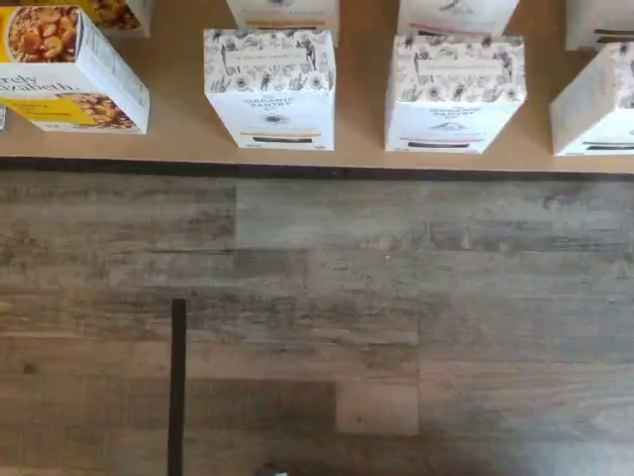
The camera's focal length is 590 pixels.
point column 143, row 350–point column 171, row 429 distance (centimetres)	11
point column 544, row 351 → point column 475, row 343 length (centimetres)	9
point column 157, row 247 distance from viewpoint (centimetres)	81
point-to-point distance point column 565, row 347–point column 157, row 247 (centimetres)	55
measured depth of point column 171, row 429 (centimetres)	78
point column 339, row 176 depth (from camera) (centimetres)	80
